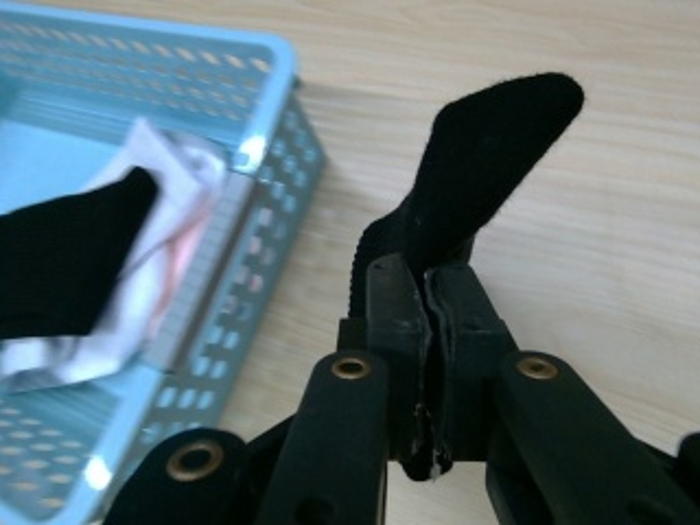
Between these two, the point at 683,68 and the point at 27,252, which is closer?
the point at 683,68

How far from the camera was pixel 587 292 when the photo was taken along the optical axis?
21.6 centimetres

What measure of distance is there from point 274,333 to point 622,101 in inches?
8.62

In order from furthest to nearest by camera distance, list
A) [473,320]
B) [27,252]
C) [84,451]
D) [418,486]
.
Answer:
[27,252] > [84,451] > [418,486] > [473,320]

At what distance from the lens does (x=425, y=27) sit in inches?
11.43

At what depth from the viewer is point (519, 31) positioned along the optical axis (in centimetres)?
27.1

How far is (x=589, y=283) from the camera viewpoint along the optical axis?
21.7 cm

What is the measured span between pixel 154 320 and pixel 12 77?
237 mm

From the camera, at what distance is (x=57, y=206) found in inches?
10.80

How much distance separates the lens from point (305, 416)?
61 mm

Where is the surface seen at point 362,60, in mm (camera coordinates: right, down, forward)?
(8, -126, 295)

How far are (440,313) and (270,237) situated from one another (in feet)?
0.543

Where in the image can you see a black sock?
(480, 165)

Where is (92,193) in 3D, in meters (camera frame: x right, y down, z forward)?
(-0.140, -0.038, 0.266)

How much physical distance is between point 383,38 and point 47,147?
246mm

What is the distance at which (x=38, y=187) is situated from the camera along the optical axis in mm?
333

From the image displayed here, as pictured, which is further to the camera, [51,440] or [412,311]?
[51,440]

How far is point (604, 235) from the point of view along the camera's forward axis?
0.222 m
